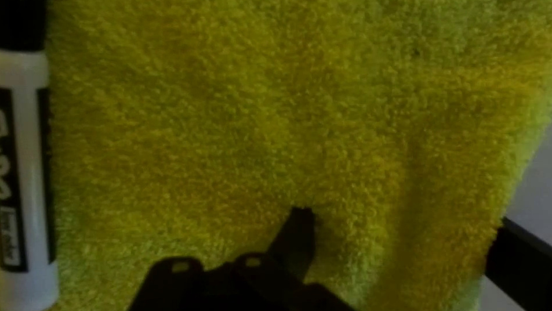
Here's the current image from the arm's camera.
The photo places the point at (489, 111) at a depth of 12.4 centimeters.
As for the point at (464, 64) and the point at (107, 122), the farther away is the point at (107, 122).
The vector from the point at (489, 111) to the point at (432, 192) has a length of 3.1 centimeters.
